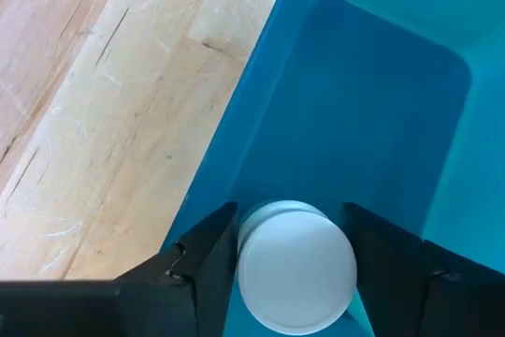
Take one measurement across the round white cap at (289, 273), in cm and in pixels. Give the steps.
True size: about 3.1 cm
Opposite edges: (238, 273), (355, 273)
Size in the image = 355 - 238 = 117 px
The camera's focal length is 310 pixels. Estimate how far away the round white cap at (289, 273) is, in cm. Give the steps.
Depth = focal length * true size / size in the image = 310 * 3.1 / 117 = 8.2 cm
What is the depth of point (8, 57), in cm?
15.5
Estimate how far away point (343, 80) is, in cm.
17.1
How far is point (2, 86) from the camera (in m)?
0.15
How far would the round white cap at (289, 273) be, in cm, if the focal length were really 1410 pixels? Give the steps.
Depth = focal length * true size / size in the image = 1410 * 3.1 / 117 = 37.4 cm
